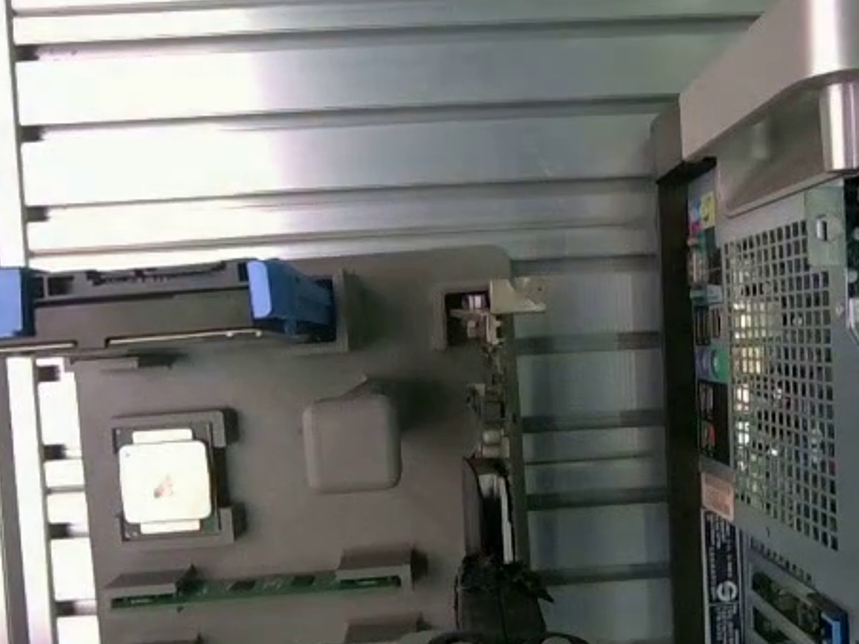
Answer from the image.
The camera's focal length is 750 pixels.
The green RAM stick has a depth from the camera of 356 mm.
